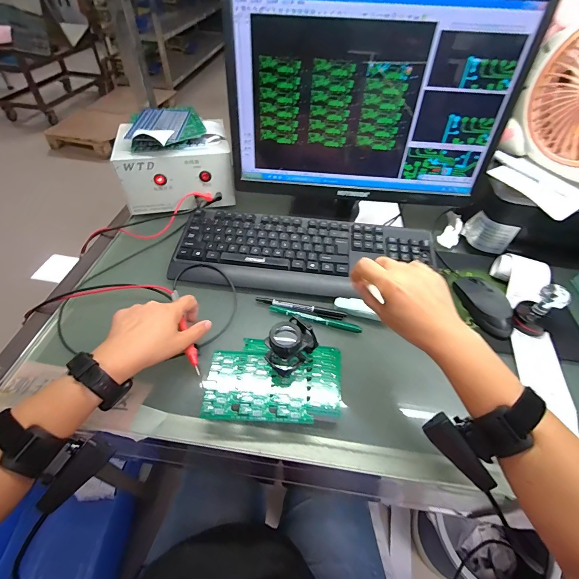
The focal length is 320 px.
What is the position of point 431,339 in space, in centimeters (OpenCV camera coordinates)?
(13.9, 4.9, 31.3)

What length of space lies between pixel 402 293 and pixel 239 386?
0.712ft

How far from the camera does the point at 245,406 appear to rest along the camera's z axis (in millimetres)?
368

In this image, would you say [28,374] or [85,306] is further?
[85,306]

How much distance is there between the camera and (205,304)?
0.481 meters

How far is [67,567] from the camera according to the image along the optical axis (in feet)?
2.606

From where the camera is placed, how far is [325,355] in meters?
0.418

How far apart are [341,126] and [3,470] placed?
23.16 inches

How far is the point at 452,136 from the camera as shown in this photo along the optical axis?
1.675ft

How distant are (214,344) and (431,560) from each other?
812 millimetres

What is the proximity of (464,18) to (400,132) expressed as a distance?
5.87 inches

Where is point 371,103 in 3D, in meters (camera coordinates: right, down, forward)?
(0.126, -0.287, 0.492)

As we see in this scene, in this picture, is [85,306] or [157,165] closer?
[85,306]

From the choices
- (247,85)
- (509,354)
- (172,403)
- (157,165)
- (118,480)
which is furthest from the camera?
(118,480)

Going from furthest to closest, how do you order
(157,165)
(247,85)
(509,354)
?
(157,165) > (247,85) > (509,354)

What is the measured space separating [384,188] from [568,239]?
355mm

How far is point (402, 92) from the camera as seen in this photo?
0.479 metres

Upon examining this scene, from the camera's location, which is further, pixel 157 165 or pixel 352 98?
pixel 157 165

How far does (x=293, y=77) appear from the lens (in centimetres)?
47.9

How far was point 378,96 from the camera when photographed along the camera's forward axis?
19.12 inches

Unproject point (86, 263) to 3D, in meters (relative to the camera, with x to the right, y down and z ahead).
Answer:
(-0.343, -0.044, 0.539)

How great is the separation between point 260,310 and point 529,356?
1.269ft

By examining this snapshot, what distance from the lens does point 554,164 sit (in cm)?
53.1
